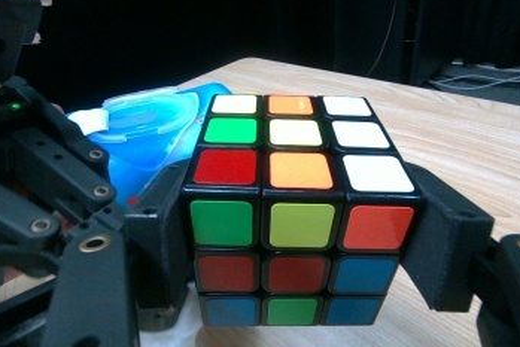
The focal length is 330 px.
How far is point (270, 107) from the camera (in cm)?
9.7
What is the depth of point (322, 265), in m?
0.079
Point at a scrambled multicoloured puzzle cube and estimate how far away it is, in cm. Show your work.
Pixel: (301, 195)
Edge pixels: (185, 210), (417, 210)
Size in the image = 417 - 185 = 232 px
Physical size ≈ 5.0 cm
Distance = focal length · physical size / size in the image = 330 · 5.0 / 232 = 7.1 cm
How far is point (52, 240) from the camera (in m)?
0.095
